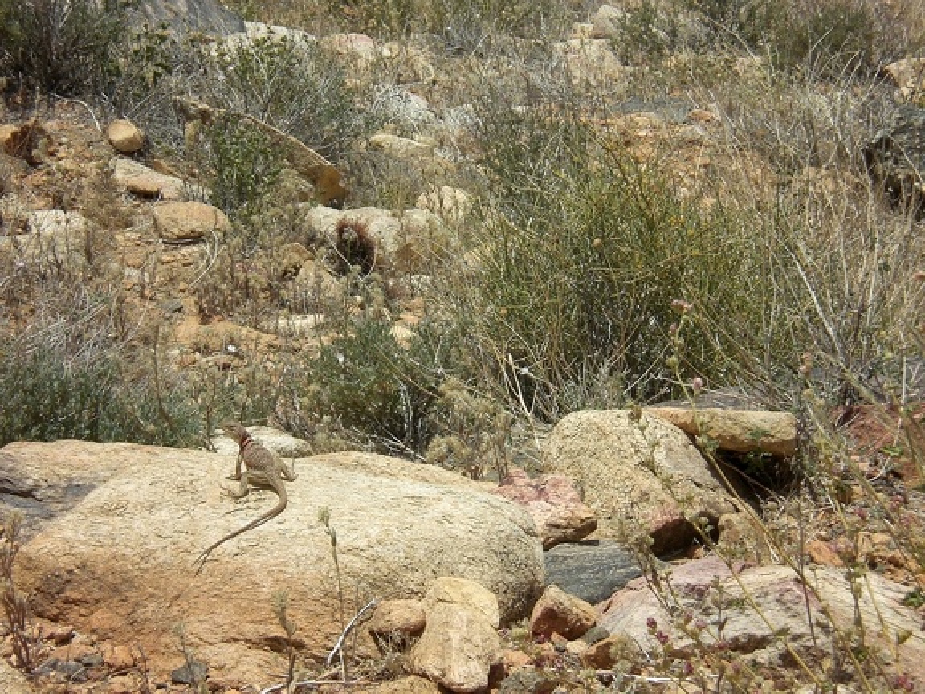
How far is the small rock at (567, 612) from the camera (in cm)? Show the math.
Endpoints: (531, 613), (597, 613)
Actual size ≈ 16.9 cm
Size in the image = 597 - 531 = 66 px
Focal length ≈ 1240 px
Depth = focal length * actual size / size in the image = 1240 * 16.9 / 66 = 317.5 cm
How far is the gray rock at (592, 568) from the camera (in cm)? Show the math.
Endpoints: (544, 576), (641, 571)
Actual size ≈ 27.6 cm
Size in the image = sqrt((641 - 544)^2 + (576 - 571)^2) = 97 px
Depth = focal length * actual size / size in the image = 1240 * 27.6 / 97 = 352.8 cm
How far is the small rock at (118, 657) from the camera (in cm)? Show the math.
Endpoints: (102, 657), (134, 657)
Actual size ≈ 7.3 cm
Size in the image = 134 - 102 = 32 px
Depth = focal length * actual size / size in the image = 1240 * 7.3 / 32 = 282.9 cm
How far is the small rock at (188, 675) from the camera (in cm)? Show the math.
Endpoints: (171, 680), (207, 666)
Actual size ≈ 8.8 cm
Size in the image = sqrt((207 - 171)^2 + (680 - 666)^2) = 39 px
Depth = focal length * actual size / size in the image = 1240 * 8.8 / 39 = 279.8 cm
